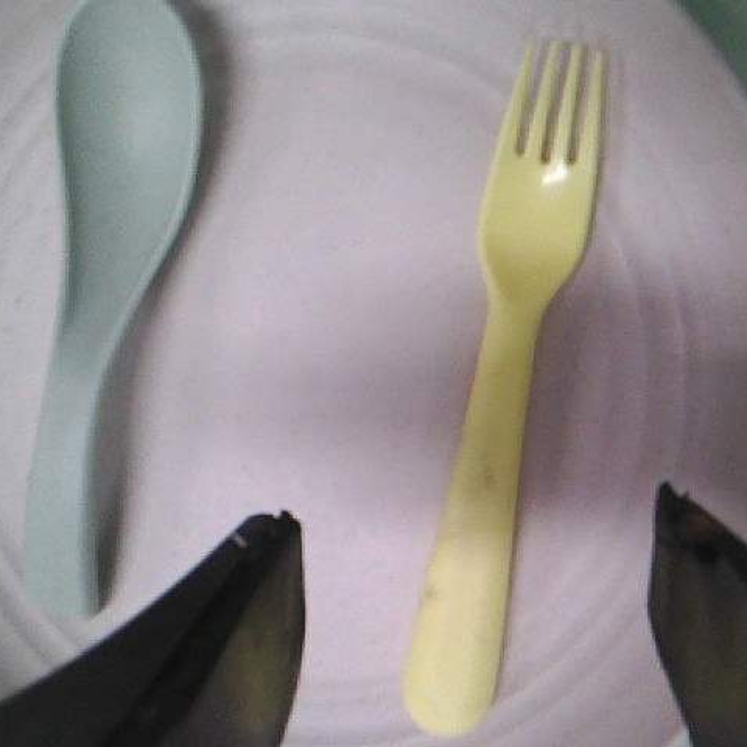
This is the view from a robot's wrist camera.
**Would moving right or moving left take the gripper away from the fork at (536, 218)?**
left

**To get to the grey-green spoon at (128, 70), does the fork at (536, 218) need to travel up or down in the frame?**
up

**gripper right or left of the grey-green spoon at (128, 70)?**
right

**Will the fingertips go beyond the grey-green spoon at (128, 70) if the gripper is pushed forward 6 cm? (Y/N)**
N

